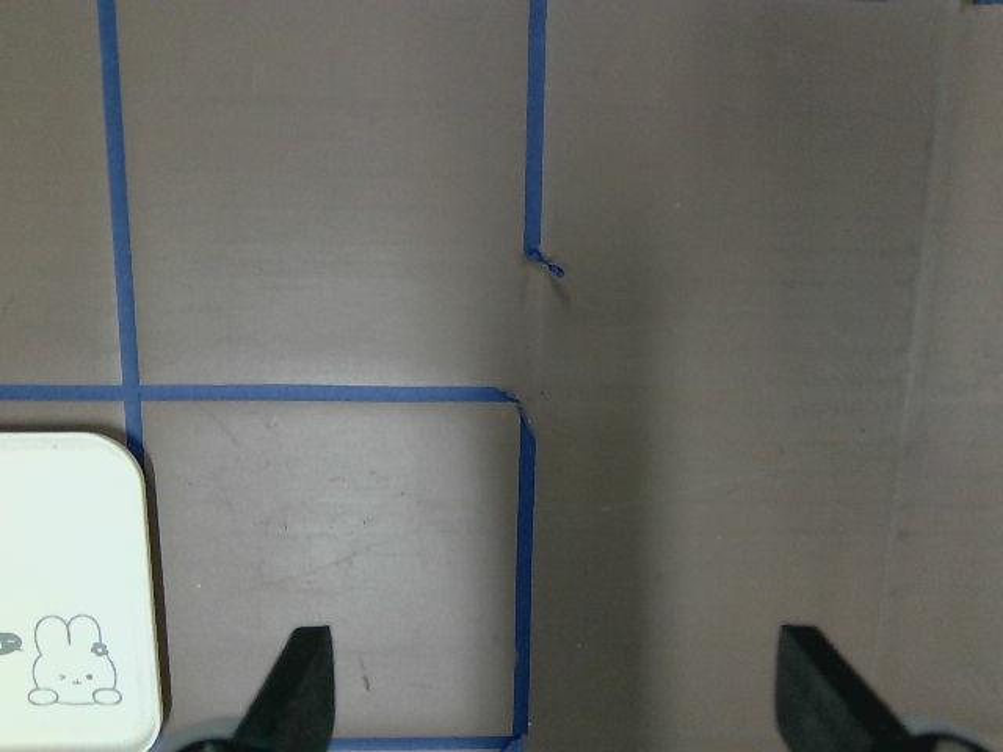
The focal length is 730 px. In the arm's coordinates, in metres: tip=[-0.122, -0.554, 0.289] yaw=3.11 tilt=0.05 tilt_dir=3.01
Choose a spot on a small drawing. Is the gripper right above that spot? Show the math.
Small drawing: pixel (74, 669)
Going straight down, the gripper lands at: (507, 416)
Gap right in the picture ≈ -0.281 m
Gap up in the picture ≈ -0.158 m
Picture right, in the arm's axes = (cos(yaw), sin(yaw)) = (cos(3.11), sin(3.11)) = (-1.000, 0.032)
Picture up, in the arm's axes = (-sin(yaw), cos(yaw)) = (-0.032, -1.000)
Move = gap right × picture right + gap up × picture up = -0.281 × (-1.000, 0.032) + (-0.158) × (-0.032, -1.000) = (0.286, 0.149) m
Goal = tip + move = (-0.122, -0.554) + (0.286, 0.149) = (0.164, -0.405) m
Distance to move = √(0.286² + 0.149²) = 0.322 m
Lined up (within 0.02 m)? 0.322 ≥ 0.02, so no
